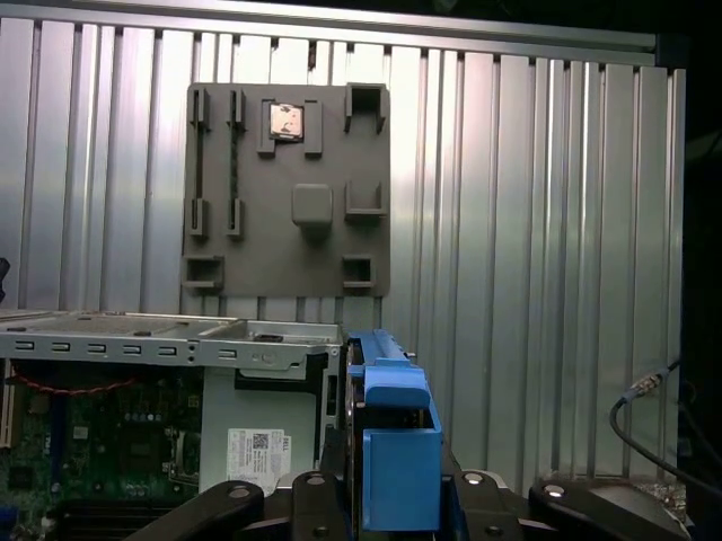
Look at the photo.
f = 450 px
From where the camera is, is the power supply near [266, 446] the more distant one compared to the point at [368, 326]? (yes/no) no
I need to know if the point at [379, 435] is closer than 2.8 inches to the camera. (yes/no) no
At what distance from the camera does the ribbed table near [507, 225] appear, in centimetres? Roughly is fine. 48
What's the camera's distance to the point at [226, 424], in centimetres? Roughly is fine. 30
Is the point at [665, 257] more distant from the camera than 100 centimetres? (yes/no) no
